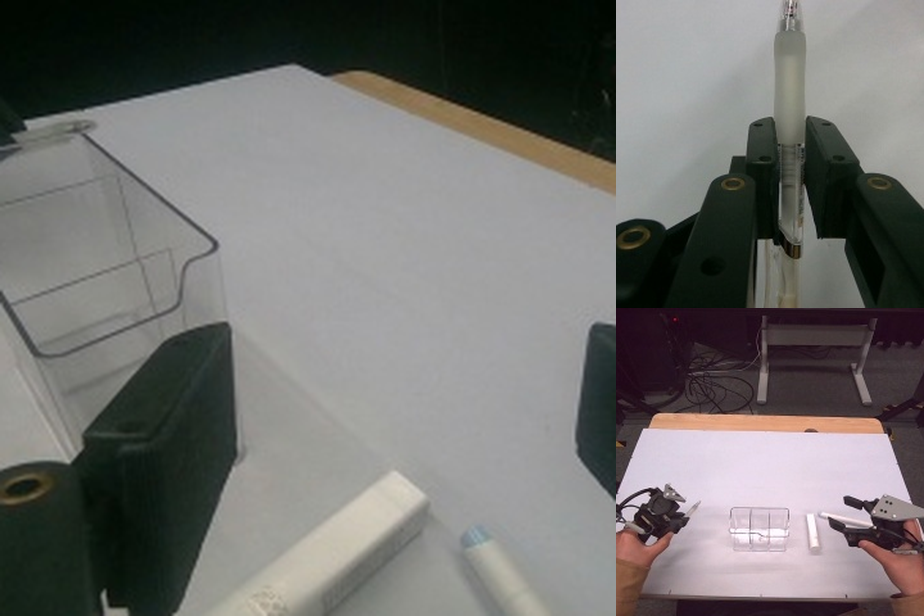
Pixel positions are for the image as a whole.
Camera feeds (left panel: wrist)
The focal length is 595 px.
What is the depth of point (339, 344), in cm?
30.6
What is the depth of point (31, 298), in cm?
19.8
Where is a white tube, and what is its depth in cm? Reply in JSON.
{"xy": [311, 565], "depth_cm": 18.7}
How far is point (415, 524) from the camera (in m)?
0.212
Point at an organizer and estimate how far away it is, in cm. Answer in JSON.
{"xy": [80, 257], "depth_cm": 25.4}
